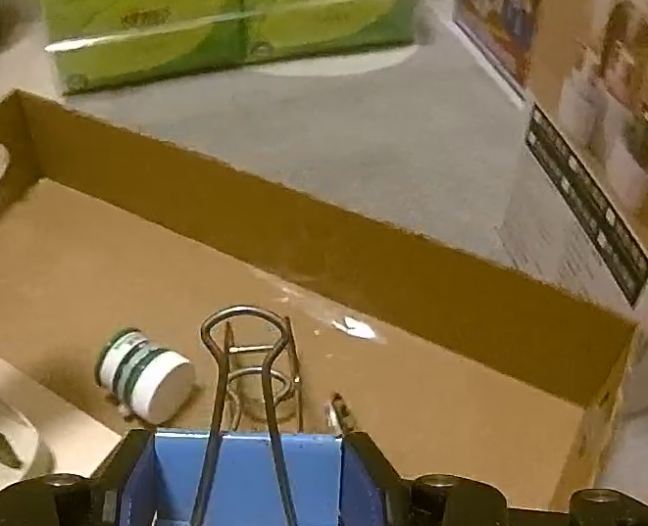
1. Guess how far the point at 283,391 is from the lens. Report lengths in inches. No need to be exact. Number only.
13
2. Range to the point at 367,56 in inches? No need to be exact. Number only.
21
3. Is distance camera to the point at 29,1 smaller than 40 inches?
yes
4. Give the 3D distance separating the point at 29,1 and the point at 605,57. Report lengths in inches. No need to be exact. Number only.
20
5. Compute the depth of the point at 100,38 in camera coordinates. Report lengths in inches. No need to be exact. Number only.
18
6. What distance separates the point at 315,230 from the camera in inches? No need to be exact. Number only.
13
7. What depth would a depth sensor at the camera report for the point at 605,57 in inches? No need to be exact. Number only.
11
